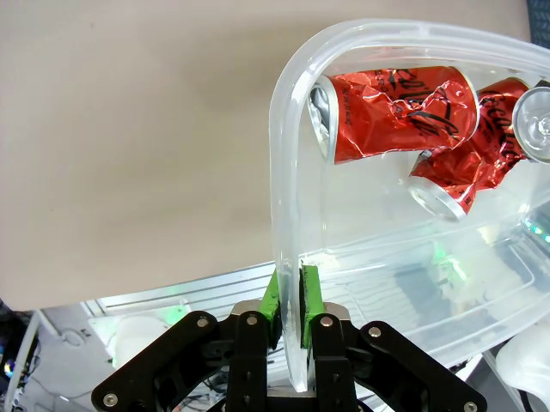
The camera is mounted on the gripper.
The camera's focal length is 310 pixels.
which nearer the point at (89, 320) vs the point at (476, 150) = The point at (476, 150).
the point at (140, 159) camera range = 0.315 m.
straight-line distance the point at (140, 159) to the point at (90, 317) = 0.491 m.
the point at (90, 317) depth estimate = 0.593 m.
nearest to cam (the point at (87, 282)|the point at (100, 102)) = The point at (100, 102).
the point at (96, 366) camera depth = 1.742 m.
